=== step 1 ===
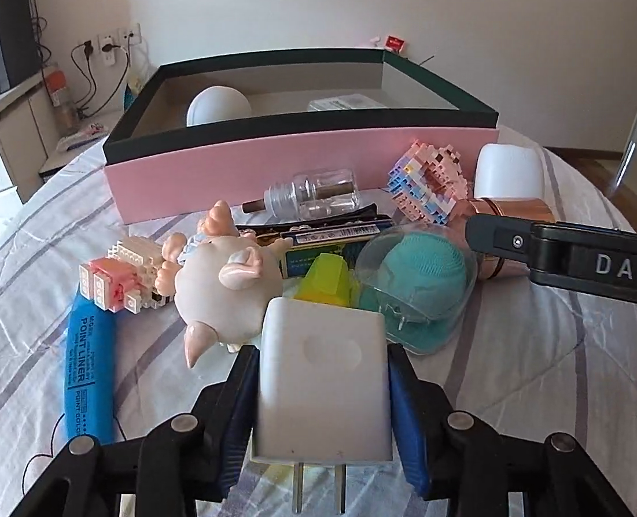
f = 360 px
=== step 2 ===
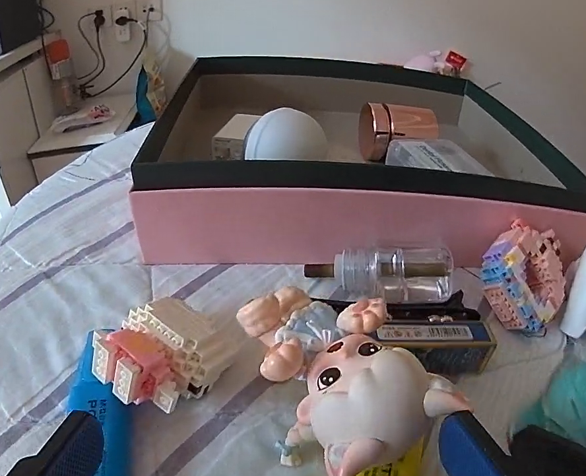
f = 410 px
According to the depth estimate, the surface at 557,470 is 100 millimeters from the camera.
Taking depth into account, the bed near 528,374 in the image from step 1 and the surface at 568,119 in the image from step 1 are 2523 millimeters apart.
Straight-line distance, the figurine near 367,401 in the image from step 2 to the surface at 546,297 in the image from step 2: 144 millimeters.
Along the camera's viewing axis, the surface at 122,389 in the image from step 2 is 122 millimeters out.
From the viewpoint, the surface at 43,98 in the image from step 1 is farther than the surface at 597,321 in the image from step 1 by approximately 720 millimeters.
